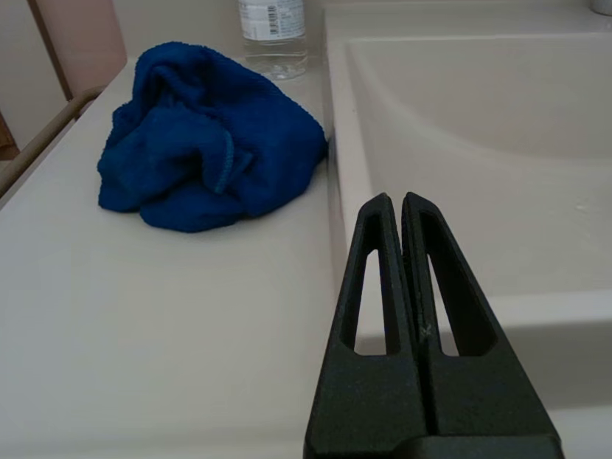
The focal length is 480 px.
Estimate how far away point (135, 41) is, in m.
0.537
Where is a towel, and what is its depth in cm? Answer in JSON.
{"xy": [206, 140], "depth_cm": 26.2}
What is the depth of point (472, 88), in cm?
46.3
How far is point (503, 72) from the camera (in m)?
0.460
